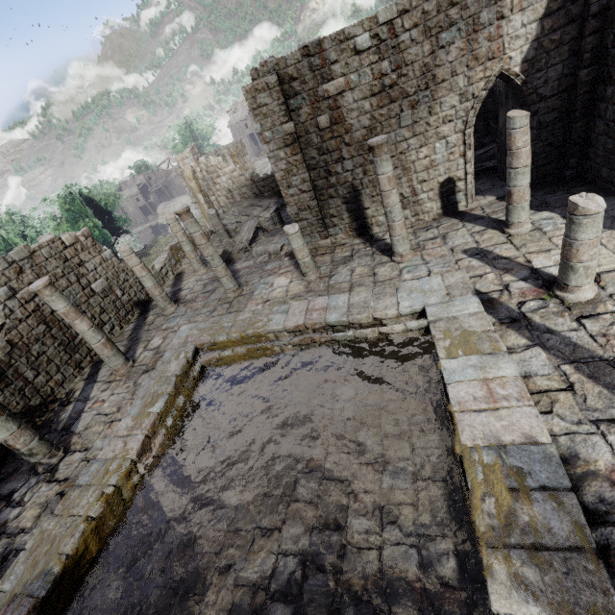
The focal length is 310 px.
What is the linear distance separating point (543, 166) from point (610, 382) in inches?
355

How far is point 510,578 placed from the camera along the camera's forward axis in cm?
364

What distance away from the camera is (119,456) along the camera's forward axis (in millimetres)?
7617

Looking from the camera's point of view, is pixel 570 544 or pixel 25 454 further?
pixel 25 454

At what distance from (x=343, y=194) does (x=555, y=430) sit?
1036 centimetres

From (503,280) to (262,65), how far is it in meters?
10.1

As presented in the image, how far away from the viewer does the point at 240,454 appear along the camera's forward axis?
7.11m

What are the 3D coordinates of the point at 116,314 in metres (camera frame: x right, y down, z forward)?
(-8.91, 0.34, 14.36)

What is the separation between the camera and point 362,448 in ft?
20.1

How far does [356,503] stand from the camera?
5375 millimetres

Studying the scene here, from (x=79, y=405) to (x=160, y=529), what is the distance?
21.6ft

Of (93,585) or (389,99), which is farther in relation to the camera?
(389,99)

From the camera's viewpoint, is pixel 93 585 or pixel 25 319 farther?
pixel 25 319

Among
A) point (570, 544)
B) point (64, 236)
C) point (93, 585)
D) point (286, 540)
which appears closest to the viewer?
point (570, 544)

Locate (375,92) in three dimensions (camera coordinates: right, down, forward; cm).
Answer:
(228, -724, 1036)

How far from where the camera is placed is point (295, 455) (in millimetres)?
6543

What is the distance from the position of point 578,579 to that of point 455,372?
3.14 meters

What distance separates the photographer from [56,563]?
5.96 meters

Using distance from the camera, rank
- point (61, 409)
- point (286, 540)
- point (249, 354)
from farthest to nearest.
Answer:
point (61, 409)
point (249, 354)
point (286, 540)

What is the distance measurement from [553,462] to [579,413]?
1241mm

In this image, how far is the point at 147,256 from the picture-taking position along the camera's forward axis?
109 ft

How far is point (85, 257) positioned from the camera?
1348 cm

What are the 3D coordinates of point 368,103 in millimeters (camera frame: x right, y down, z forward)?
(2094, -7009, 10555)
